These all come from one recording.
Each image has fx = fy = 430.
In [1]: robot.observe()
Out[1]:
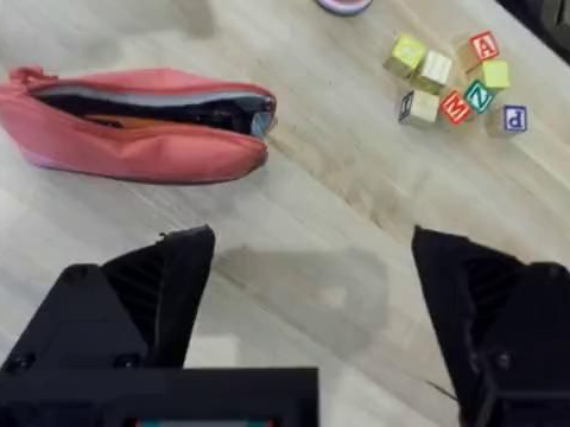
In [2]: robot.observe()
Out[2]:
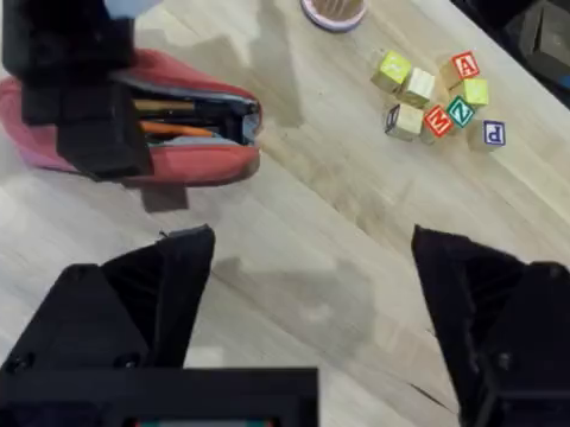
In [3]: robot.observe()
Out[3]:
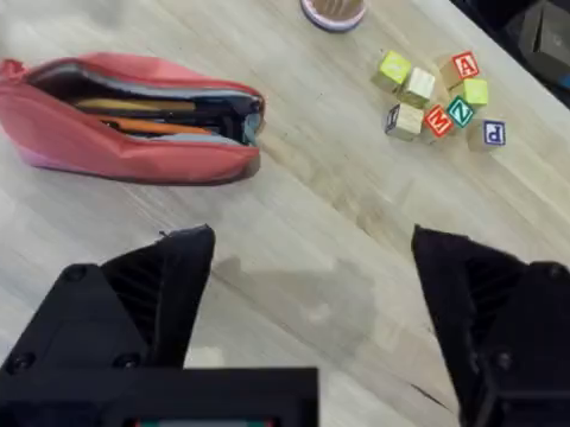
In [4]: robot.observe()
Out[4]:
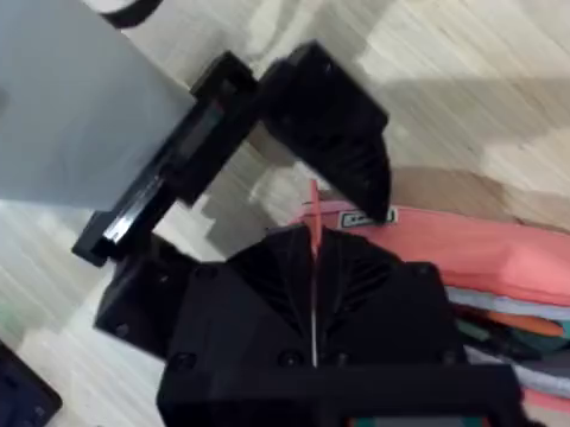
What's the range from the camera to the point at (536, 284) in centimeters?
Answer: about 21.9 centimetres
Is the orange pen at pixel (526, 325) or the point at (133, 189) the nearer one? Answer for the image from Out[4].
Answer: the point at (133, 189)
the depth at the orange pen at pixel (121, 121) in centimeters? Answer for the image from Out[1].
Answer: about 35.9 centimetres
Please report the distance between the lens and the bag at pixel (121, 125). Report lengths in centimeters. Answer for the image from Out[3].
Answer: about 38.7 centimetres
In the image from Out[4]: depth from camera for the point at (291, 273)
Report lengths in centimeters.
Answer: about 16.8 centimetres
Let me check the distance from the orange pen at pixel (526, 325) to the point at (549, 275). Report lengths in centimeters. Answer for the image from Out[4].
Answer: about 5.1 centimetres
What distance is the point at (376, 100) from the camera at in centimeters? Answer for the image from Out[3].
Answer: about 50.4 centimetres
